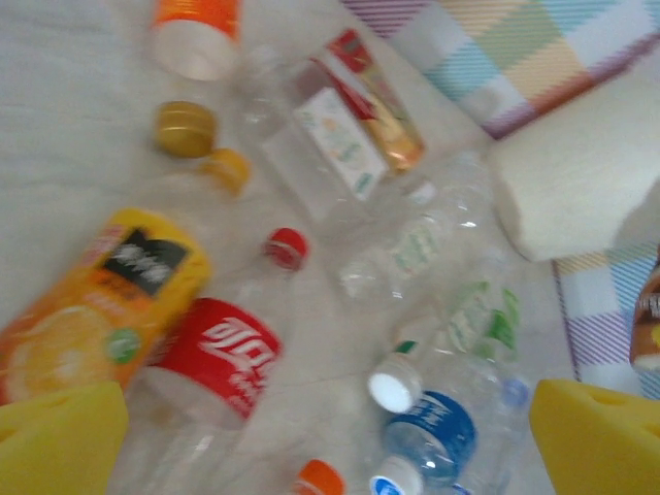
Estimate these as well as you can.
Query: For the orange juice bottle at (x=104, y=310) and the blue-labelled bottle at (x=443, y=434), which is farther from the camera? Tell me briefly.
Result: That would be the blue-labelled bottle.
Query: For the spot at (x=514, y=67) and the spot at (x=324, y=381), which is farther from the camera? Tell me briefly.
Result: That would be the spot at (x=514, y=67).
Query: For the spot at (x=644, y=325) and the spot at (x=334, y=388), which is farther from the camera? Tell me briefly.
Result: That would be the spot at (x=644, y=325).
